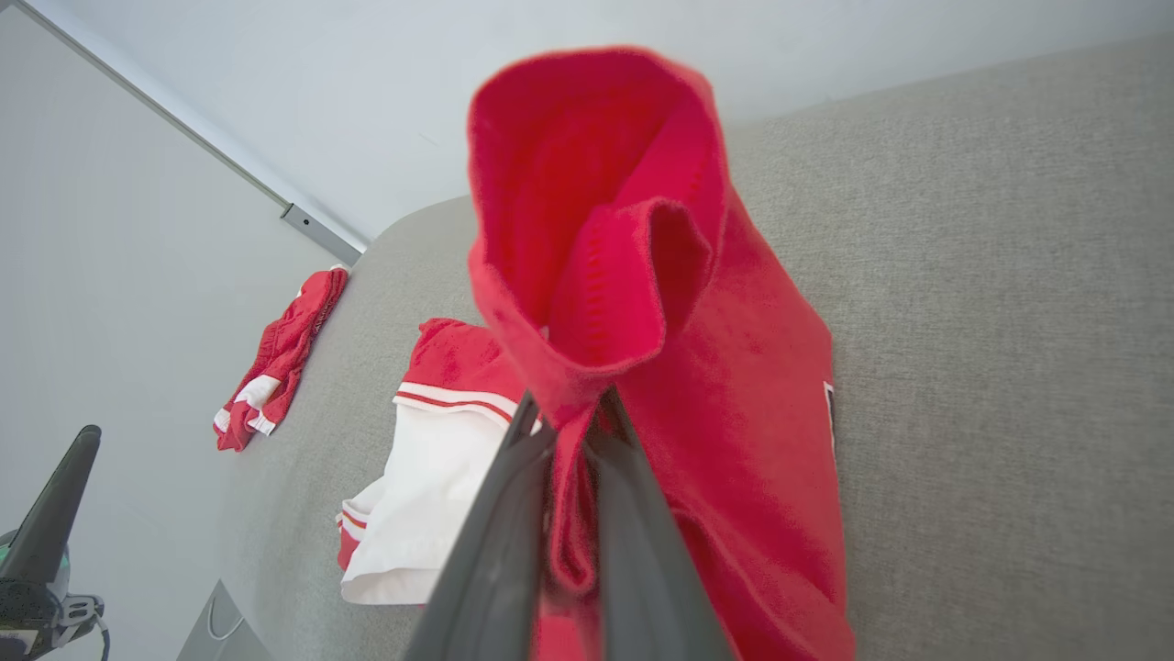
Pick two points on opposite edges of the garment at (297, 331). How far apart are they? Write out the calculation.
Real size ≈ 24.8 cm
Edge pixels: (231, 448), (336, 265)
Size in pixels = √((336 - 231)² + (448 - 265)²) = 211 px
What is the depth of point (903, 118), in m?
0.24
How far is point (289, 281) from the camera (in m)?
0.98
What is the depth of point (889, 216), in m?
0.21
